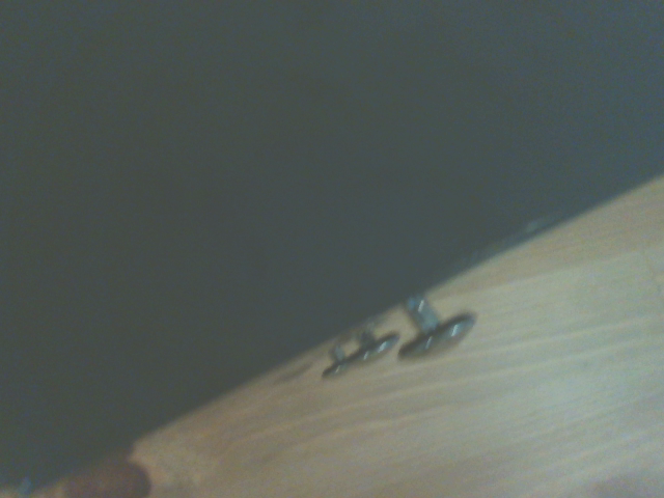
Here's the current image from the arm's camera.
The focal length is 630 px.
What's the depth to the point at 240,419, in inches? 9.8 in
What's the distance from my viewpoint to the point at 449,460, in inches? 10.2 in
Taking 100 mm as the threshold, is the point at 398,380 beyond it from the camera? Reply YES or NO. YES
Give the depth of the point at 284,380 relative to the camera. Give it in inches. 10.0 in
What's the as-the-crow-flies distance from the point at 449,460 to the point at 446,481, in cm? 0.9 cm
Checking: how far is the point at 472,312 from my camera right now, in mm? 273 mm
